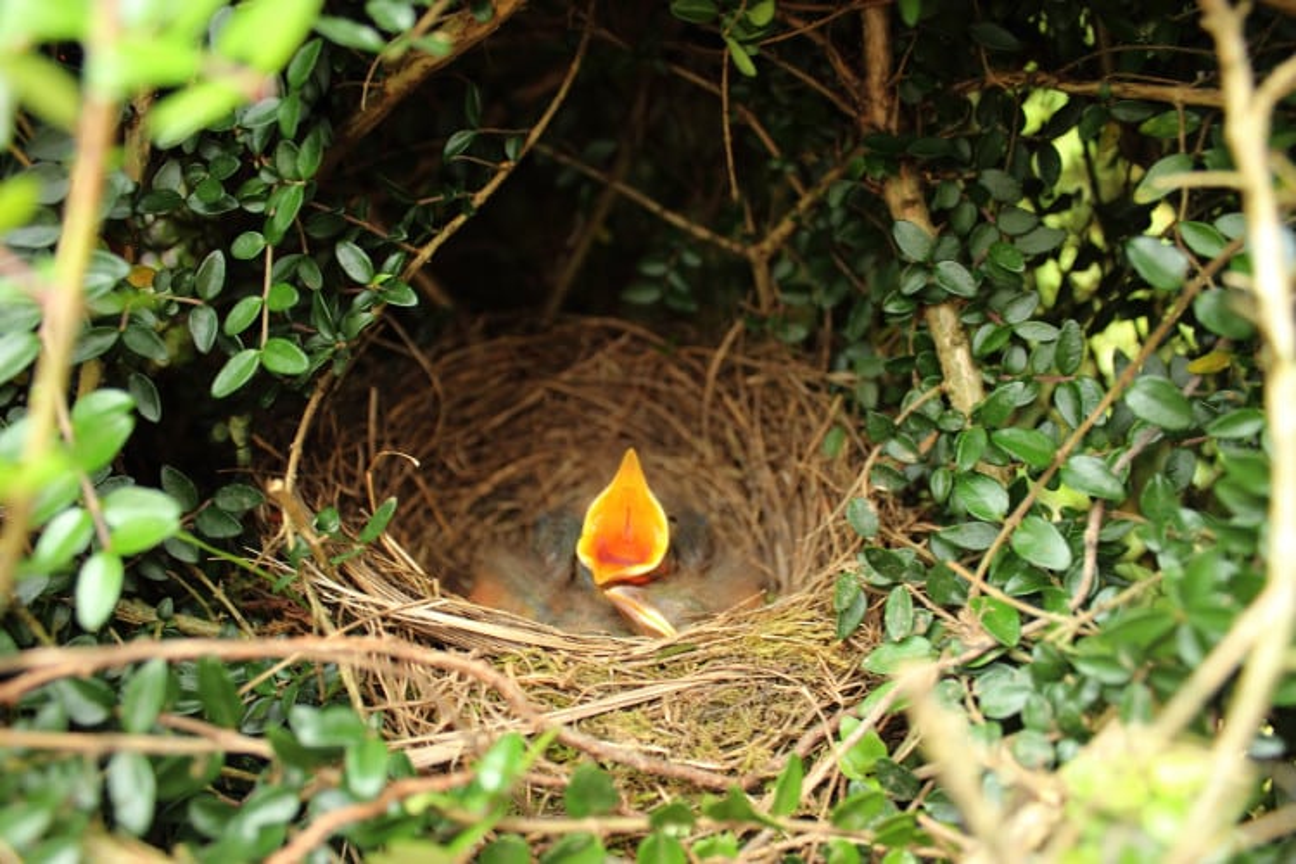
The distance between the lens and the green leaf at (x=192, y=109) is 24cm.
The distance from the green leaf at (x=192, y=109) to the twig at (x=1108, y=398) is 18cm.
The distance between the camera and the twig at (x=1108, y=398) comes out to 33cm.
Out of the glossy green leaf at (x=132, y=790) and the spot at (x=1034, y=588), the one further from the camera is the spot at (x=1034, y=588).
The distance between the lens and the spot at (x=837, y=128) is 41cm.
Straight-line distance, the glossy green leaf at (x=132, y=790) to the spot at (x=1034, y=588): 17cm.
